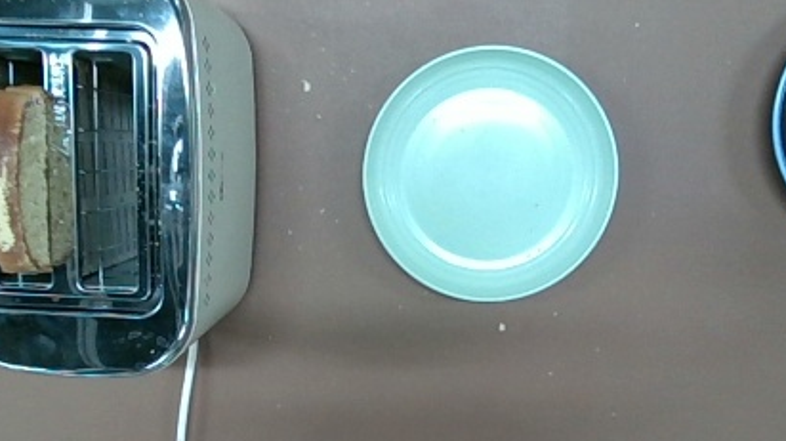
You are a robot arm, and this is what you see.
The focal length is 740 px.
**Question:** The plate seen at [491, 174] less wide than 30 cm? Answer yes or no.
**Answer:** yes

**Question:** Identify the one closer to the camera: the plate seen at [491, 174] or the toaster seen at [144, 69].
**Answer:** The toaster is closer.

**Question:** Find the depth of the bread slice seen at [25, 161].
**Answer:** That's 39.0 cm.

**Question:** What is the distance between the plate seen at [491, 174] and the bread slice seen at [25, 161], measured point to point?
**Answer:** Around 34.3 cm.

